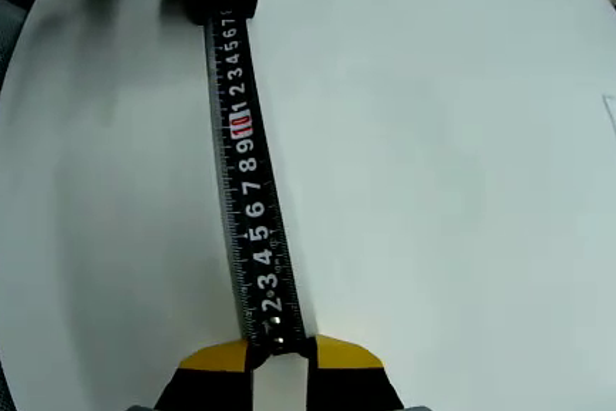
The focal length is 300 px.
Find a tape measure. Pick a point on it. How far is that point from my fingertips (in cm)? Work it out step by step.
Where the fingertips would meet: pixel (288, 327), depth ≈ 12.5 cm
Tape measure: pixel (251, 206), depth ≈ 12.5 cm
Ahead = object depth - fingertip depth = 12.5 - 12.5 = 0.0 cm
Right of the fingertips ≈ -1.6 cm
Down from the fingertips ≈ -5.5 cm
Total distance = sqrt(ahead^2 + right^2 + down^2) = sqrt(0.0^2 + (-1.6)^2 + (-5.5)^2) = 5.7 cm
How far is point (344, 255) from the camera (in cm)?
13.6
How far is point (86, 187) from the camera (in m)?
0.140
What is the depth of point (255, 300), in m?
0.115
